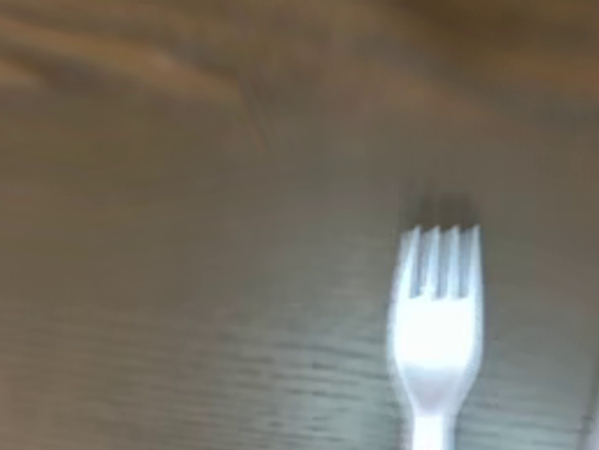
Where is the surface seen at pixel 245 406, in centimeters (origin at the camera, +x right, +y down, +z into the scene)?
(-1.6, 5.7, 23.8)

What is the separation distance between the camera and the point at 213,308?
0.234 m

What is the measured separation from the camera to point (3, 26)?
0.231 m

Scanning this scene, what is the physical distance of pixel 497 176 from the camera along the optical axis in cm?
20.9

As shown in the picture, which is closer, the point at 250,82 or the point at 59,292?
the point at 250,82

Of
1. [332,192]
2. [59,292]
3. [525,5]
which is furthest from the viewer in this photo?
[59,292]

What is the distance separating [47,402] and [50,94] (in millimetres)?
98

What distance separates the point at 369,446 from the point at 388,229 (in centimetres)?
6.9

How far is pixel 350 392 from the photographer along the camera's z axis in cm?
23.0

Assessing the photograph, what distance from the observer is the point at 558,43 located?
7.83 inches

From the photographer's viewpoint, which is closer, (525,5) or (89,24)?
(525,5)

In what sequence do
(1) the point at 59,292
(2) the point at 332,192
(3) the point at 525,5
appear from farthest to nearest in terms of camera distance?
(1) the point at 59,292
(2) the point at 332,192
(3) the point at 525,5

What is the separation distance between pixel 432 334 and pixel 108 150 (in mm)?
109

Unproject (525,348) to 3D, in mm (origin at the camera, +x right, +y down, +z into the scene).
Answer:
(67, 36, 216)

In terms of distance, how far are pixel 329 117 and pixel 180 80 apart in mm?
44

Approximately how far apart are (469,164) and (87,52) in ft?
0.371

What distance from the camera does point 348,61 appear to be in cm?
21.2

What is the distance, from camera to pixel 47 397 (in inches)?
9.91

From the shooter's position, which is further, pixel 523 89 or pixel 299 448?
pixel 299 448

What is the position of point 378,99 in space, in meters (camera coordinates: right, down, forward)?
(0.023, -0.035, 0.212)

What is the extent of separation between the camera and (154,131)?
227 mm

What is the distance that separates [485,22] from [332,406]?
121 millimetres

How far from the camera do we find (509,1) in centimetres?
20.0
